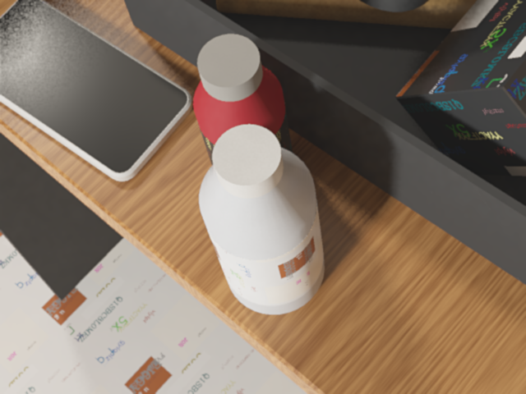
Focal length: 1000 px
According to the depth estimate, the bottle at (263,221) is 452mm from the camera.
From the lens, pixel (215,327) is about 1478mm away.
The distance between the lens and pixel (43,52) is 627mm.
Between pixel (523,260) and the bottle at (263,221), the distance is 151mm.
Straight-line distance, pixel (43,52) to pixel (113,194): 109mm.
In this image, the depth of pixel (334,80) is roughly 603mm.
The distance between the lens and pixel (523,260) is 517mm.
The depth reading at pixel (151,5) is 590mm.
